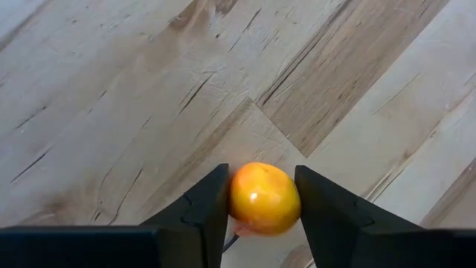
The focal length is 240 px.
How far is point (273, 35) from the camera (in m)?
0.109
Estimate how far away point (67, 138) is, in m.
0.095
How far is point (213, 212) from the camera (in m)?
0.070
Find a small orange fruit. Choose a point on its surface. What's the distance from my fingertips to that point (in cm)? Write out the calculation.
Where the fingertips would meet: at (262, 178), depth ≈ 11.0 cm
Small orange fruit: at (265, 202), depth ≈ 8.6 cm
Forward = object depth - fingertip depth = 8.6 - 11.0 = -2.4 cm
Right of the fingertips ≈ -0.1 cm
Down from the fingertips ≈ 0.4 cm
Total distance = sqrt(forward^2 + right^2 + down^2) = sqrt((-2.4)^2 + (-0.1)^2 + 0.4^2) = 2.4 cm
